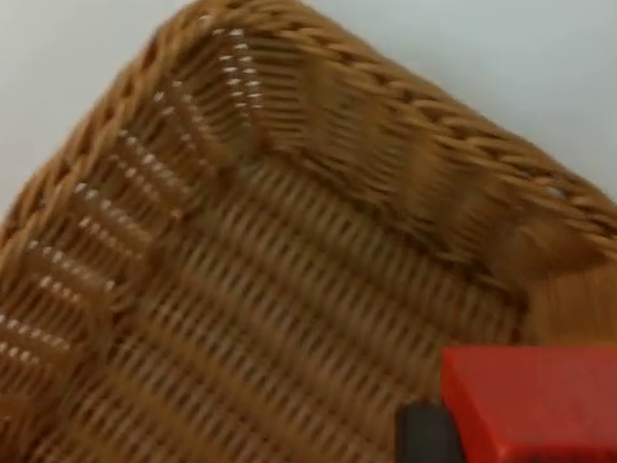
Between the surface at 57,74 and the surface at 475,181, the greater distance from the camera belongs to the surface at 57,74.
